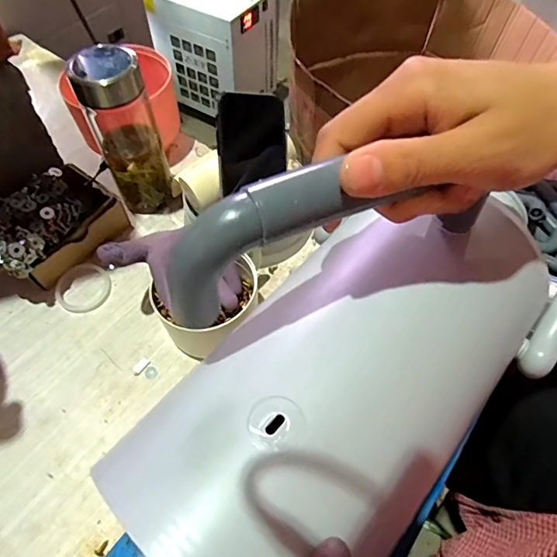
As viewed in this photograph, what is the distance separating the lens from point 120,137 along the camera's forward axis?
524 mm

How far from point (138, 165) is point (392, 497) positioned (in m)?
0.470

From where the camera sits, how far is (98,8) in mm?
983

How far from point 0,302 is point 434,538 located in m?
0.968

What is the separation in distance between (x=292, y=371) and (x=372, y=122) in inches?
4.97

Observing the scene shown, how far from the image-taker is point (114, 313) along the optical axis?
514mm

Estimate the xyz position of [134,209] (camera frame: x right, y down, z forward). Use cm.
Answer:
(-19.5, -9.3, 59.4)

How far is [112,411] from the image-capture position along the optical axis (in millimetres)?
448

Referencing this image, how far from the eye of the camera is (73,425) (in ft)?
1.446

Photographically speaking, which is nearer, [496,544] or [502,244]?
[502,244]

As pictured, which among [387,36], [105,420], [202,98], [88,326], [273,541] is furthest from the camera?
[202,98]

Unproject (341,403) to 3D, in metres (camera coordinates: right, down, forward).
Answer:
(0.032, 0.063, 0.222)

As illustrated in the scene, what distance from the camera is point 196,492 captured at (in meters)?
0.193

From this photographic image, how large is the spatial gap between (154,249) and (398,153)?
13.48 inches

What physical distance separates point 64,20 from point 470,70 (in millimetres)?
1006

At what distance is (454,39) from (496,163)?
1.292 meters

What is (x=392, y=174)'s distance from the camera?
0.180 m

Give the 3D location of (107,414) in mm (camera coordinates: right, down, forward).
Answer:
(-174, 138, 446)

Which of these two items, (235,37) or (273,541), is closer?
(273,541)

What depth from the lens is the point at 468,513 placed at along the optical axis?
0.690 metres

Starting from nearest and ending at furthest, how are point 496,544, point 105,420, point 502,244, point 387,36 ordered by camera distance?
point 502,244 < point 105,420 < point 496,544 < point 387,36

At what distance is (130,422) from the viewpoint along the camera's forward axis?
44.3cm

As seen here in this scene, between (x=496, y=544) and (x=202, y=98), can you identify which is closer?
(x=496, y=544)
